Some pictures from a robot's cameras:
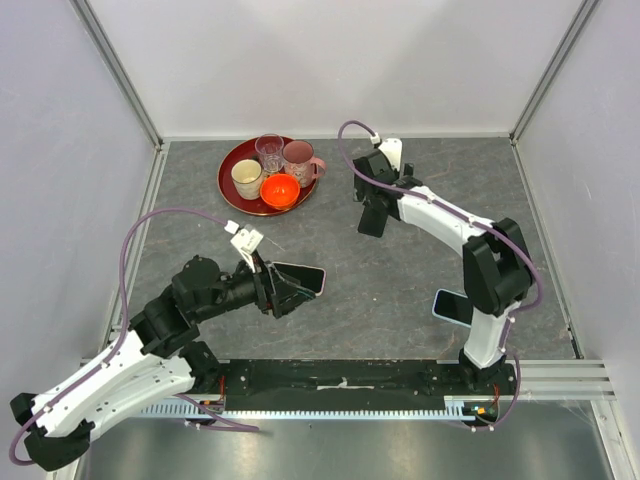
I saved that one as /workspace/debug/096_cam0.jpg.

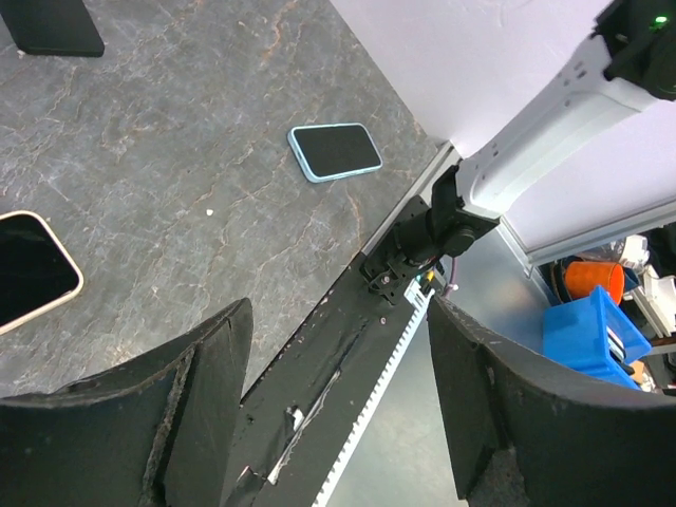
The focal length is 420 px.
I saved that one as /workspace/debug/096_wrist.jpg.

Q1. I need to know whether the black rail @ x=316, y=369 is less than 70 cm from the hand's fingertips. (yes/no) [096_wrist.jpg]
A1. yes

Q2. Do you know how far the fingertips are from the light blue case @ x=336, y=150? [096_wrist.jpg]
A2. approximately 44.1 cm

